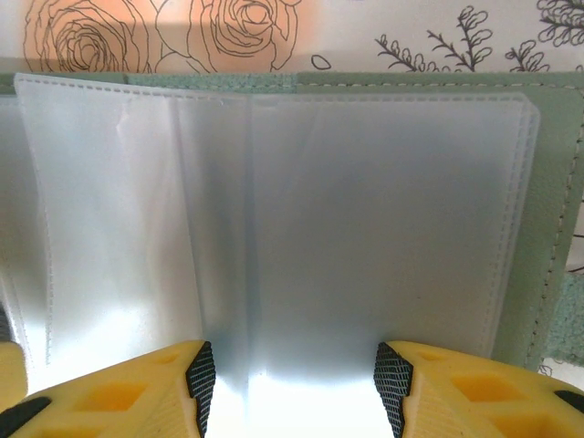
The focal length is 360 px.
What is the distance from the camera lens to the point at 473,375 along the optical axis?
70mm

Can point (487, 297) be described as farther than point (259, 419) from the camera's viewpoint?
No

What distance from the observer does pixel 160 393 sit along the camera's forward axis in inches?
2.49

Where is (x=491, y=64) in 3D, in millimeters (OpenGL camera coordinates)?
(41, 32, -73)

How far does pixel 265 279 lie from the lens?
3.33 inches

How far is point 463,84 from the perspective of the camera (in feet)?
0.234

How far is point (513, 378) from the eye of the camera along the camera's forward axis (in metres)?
0.067

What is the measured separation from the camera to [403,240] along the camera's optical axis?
0.254ft

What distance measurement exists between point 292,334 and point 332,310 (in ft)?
0.041

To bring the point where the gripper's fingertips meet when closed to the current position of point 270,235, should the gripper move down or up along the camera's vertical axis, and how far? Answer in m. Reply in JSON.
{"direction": "up", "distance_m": 0.032}

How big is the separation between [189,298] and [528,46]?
95 mm

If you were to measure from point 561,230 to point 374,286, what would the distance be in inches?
1.62

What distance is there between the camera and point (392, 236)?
0.077 metres

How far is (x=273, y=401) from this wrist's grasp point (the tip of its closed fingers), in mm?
17

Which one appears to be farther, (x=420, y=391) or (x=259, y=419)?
(x=259, y=419)

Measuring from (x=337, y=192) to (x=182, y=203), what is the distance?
1.42 inches

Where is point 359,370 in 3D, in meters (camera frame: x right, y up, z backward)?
(0.017, -0.039, -0.091)

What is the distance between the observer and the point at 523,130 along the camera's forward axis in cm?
6.8

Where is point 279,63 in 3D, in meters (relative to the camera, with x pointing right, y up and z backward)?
(-0.003, 0.035, -0.081)

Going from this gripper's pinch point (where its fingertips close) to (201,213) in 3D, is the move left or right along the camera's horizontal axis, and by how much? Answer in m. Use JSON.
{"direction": "left", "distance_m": 0.023}

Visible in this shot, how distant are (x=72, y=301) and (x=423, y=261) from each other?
94mm

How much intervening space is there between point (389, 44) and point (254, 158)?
38 millimetres

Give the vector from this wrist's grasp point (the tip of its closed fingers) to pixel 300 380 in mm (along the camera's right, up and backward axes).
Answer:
(0, -7, 0)

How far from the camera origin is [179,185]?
82mm

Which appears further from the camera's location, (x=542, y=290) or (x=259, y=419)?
(x=259, y=419)
